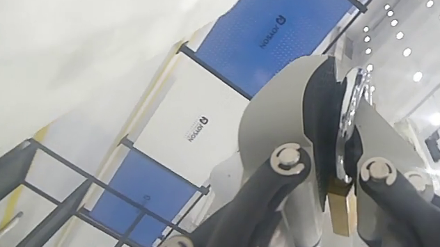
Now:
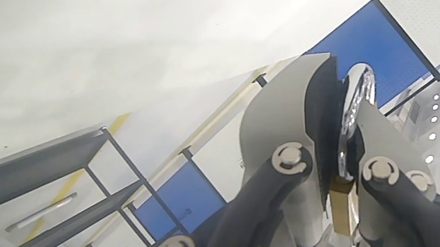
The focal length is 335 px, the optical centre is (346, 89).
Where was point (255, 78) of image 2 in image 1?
[178, 49]
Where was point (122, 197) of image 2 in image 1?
[74, 200]
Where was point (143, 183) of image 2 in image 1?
[91, 181]
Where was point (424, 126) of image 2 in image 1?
[360, 60]
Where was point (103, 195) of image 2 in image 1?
[53, 205]
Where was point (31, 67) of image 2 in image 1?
[19, 69]
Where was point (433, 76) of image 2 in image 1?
[358, 8]
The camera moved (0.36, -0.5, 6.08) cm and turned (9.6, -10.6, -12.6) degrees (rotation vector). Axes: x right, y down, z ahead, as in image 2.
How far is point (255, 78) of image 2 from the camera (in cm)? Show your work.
In image 1: (178, 49)
Lens distortion: small
Corrected for the turn = (178, 49) rotated by (-9.6, 10.6, 12.6) degrees = (257, 80)
Disparity in x = 257 − 255 = 2 px, too small to triangulate
Estimated depth ≈ 380.6 cm
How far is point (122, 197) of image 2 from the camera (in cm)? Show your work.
In image 1: (74, 200)
Lens distortion: too large to triangulate
Estimated depth ≈ 190.9 cm
